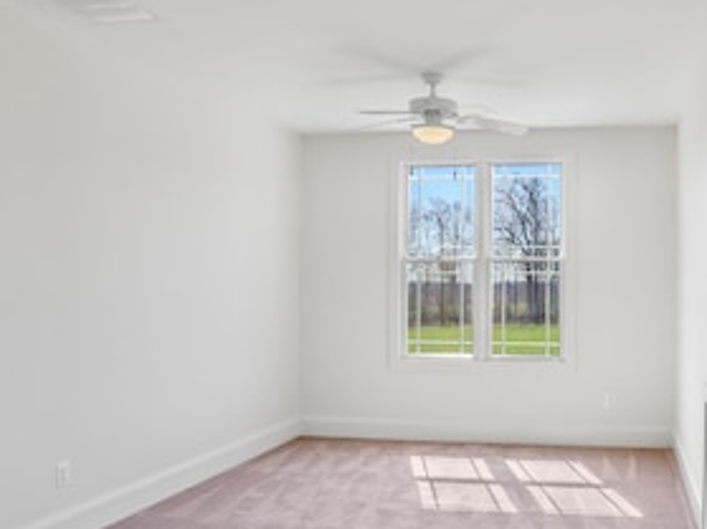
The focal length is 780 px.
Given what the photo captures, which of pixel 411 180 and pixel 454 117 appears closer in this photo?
pixel 454 117

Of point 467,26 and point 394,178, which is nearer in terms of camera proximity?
point 467,26

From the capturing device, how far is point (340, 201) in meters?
7.12

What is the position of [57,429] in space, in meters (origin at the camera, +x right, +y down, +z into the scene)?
(-1.46, 0.85, 4.39)

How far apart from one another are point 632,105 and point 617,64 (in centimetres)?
104

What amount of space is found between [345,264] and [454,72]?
102 inches

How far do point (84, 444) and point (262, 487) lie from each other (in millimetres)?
1294

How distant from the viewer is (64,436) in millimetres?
4441

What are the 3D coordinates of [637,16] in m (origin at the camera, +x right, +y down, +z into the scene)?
(1.42, -1.25, 3.72)

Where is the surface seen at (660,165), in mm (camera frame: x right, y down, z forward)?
(2558, -830, 6132)

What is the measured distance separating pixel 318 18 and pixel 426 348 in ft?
11.5

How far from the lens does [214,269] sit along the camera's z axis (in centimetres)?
587

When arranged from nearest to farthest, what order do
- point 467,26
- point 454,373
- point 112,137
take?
point 467,26, point 112,137, point 454,373

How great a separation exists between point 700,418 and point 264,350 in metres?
3.60

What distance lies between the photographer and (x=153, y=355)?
5.19m

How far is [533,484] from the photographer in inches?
204

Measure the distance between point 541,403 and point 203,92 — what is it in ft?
11.7

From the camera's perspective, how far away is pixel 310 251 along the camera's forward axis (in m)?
7.22

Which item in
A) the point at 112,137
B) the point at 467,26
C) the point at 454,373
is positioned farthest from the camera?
the point at 454,373

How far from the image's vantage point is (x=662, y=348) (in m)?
6.10

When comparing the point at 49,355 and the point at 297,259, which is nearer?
the point at 49,355

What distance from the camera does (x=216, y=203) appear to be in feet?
19.4

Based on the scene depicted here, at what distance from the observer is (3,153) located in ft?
13.3
